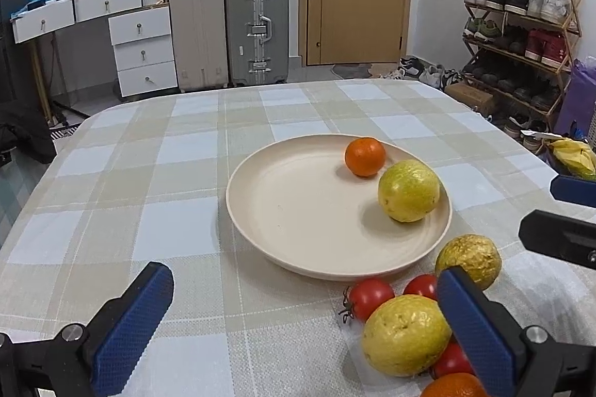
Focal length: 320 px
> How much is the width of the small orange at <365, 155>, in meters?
It measures about 0.047 m.
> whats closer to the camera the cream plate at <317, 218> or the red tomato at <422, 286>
Looks like the red tomato.
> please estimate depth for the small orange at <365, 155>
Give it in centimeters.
I'd say 34.8 cm.
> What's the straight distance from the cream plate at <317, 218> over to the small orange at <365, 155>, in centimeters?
Around 9.4 cm, point to point.
